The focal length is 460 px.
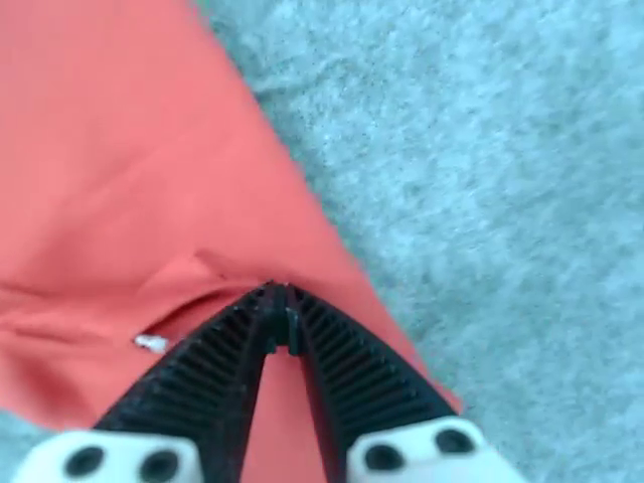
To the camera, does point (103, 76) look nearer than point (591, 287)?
Yes

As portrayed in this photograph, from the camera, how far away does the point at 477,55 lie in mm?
126

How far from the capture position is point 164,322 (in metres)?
0.140

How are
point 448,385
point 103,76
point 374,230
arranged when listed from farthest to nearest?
point 448,385 → point 374,230 → point 103,76

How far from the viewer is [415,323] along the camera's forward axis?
0.156 meters

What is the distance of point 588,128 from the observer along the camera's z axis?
13.8cm

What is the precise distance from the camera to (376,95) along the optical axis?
128mm

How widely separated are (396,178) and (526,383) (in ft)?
0.309

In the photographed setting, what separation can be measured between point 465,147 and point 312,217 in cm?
5.0

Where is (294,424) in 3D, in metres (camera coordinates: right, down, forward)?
(-0.007, 0.063, 0.151)

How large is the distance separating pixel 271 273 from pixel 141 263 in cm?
3.9

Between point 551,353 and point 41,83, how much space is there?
183 millimetres

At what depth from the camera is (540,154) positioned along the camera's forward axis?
0.456 ft

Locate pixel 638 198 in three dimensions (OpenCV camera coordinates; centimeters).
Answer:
(10.4, -1.2, 14.8)

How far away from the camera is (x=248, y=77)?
0.409 feet

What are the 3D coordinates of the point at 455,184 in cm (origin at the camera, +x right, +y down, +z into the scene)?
(4.3, -1.5, 14.0)

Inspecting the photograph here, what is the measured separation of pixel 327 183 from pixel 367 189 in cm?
1.3

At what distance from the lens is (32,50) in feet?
0.389

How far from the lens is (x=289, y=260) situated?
0.454ft

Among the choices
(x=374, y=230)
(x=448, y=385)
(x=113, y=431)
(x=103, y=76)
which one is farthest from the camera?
(x=448, y=385)

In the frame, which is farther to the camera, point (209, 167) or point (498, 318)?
point (498, 318)

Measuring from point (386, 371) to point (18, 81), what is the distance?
11.9 centimetres
